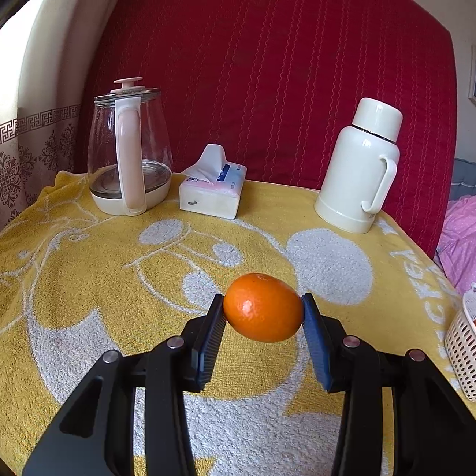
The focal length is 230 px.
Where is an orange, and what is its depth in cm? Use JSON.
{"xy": [264, 307], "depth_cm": 10.1}
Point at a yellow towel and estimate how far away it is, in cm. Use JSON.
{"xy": [82, 293], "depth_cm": 17.5}
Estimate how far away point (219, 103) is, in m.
0.640
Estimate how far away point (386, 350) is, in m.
0.200
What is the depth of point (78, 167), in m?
0.638
